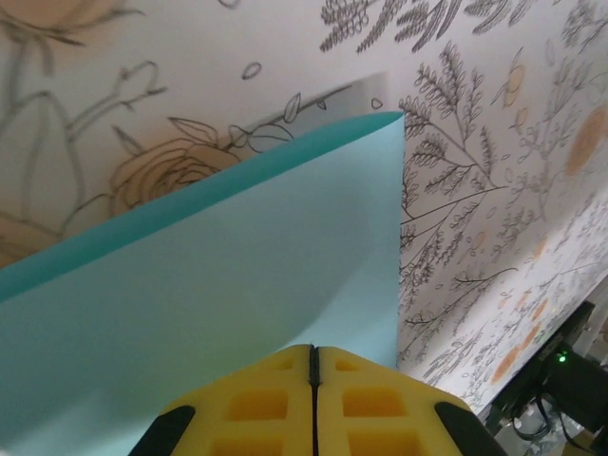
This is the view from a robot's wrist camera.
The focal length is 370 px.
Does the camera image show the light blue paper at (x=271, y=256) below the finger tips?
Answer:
no
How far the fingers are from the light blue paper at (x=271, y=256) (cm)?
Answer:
3.4
